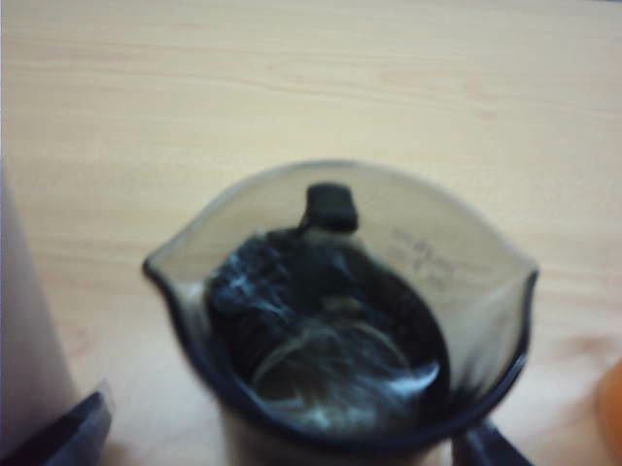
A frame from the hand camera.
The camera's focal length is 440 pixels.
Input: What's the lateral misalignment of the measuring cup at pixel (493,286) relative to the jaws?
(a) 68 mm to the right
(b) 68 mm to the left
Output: (a) 68 mm to the right
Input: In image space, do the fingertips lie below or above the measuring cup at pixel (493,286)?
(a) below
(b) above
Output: (a) below
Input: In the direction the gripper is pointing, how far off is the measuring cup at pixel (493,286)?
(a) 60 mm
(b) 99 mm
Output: (a) 60 mm
